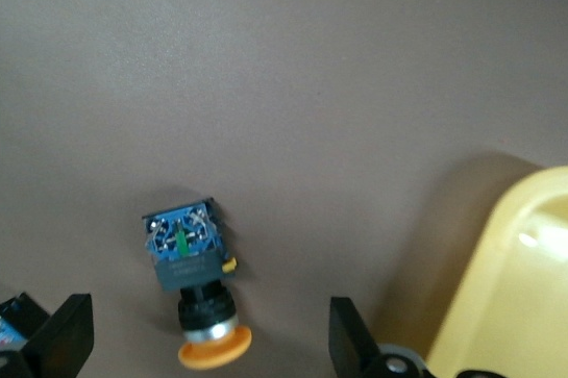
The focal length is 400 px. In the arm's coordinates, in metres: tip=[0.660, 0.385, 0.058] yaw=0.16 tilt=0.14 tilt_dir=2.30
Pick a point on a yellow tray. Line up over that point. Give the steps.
Yellow tray: pixel (508, 321)
Going straight down, the gripper lands at: (223, 280)
Offset right in the picture ≈ 0.150 m
Offset up in the picture ≈ -0.029 m
Picture right, in the arm's axes = (cos(yaw), sin(yaw)) = (cos(0.16), sin(0.16)) = (0.987, 0.159)
Picture up, in the arm's axes = (-sin(yaw), cos(yaw)) = (-0.159, 0.987)
Move = offset right × picture right + offset up × picture up = 0.150 × (0.987, 0.159) + (-0.029) × (-0.159, 0.987) = (0.153, -0.005) m
Target = tip + move = (0.660, 0.385) + (0.153, -0.005) = (0.813, 0.380) m
Length of the move = √(0.153² + (-0.005)²) = 0.153 m
Lined up before the move (within 0.02 m)? 0.153 ≥ 0.02, so no
